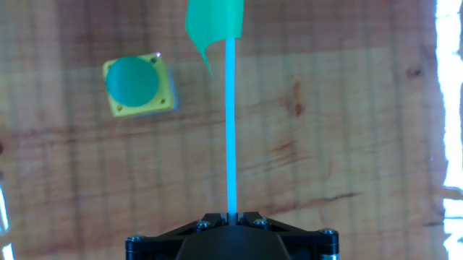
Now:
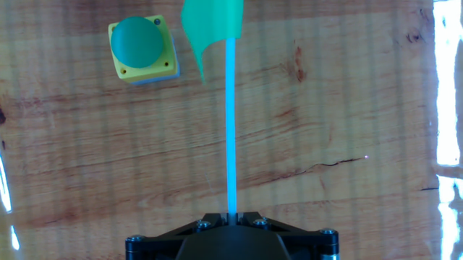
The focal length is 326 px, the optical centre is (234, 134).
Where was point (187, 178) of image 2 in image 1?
[183, 211]
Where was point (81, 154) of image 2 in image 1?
[77, 186]
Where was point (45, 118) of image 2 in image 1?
[42, 149]
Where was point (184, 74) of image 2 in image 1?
[181, 107]
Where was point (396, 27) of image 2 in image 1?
[397, 61]
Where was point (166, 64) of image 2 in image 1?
[162, 101]
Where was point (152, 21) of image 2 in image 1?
[147, 60]
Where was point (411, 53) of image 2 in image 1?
[412, 87]
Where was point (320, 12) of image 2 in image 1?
[319, 46]
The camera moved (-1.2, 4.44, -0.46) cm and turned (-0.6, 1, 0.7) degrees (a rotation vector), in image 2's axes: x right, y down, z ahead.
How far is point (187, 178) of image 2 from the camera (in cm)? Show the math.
Match in image 1: (183, 211)
Lens distortion: small
Corrected for the turn = (183, 211) rotated by (0.6, -1, -0.7) degrees = (178, 208)
Disparity in y = 208 − 178 = 30 px
Pixels from centre = 208 − 134 = 74 px
Depth = (focal length × move down − pixels from centre × move ahead) ÷ disparity = (326 × 4.44 − 74 × (-0.46)) ÷ 30 = (1447.44 − (-34.04)) ÷ 30 = 1481.48 ÷ 30 = 49.4 cm
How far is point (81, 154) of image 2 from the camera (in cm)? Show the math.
Match in image 1: (77, 186)
Lens distortion: small
Corrected for the turn = (77, 186) rotated by (0.6, -1, -0.7) degrees = (71, 185)
Disparity in y = 185 − 154 = 31 px
Pixels from centre = 185 − 134 = 51 px
Depth = (focal length × move down − pixels from centre × move ahead) ÷ disparity = (326 × 4.44 − 51 × (-0.46)) ÷ 31 = (1447.44 − (-23.46)) ÷ 31 = 1470.9 ÷ 31 = 47.4 cm
